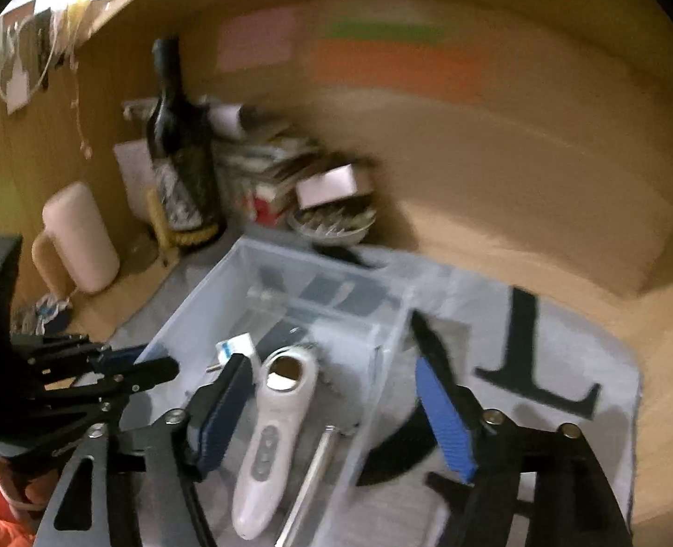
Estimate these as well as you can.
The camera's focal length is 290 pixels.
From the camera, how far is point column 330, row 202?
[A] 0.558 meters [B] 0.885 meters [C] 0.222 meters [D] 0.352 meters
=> [D] 0.352 meters
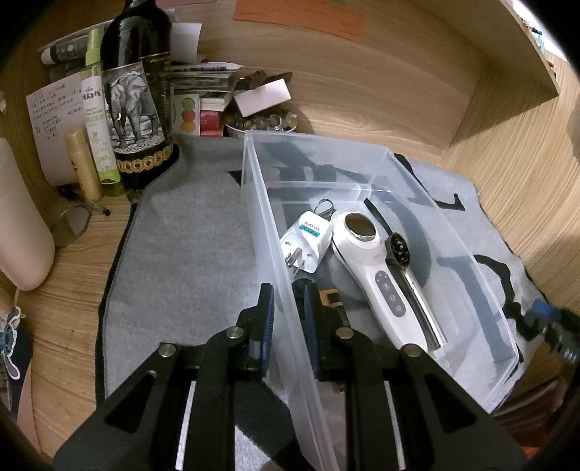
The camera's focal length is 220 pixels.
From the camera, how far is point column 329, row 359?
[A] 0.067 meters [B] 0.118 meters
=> [A] 0.067 meters
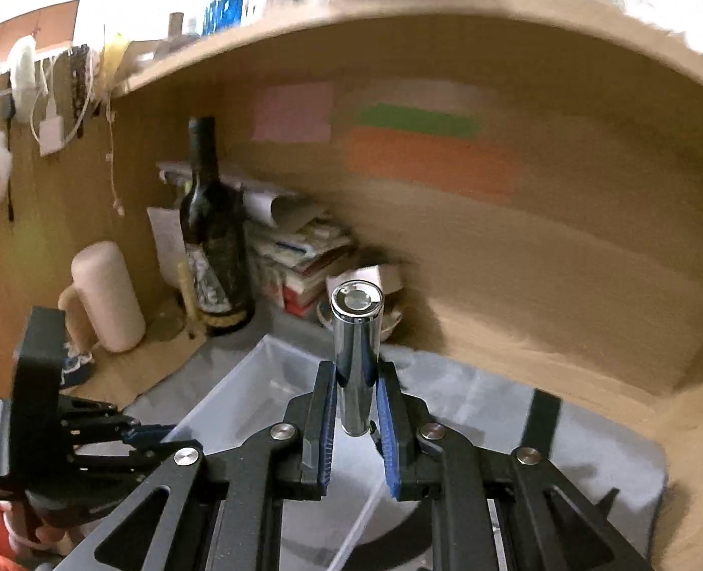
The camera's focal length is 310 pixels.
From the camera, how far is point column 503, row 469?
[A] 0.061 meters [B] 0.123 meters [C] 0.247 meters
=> [A] 0.061 meters
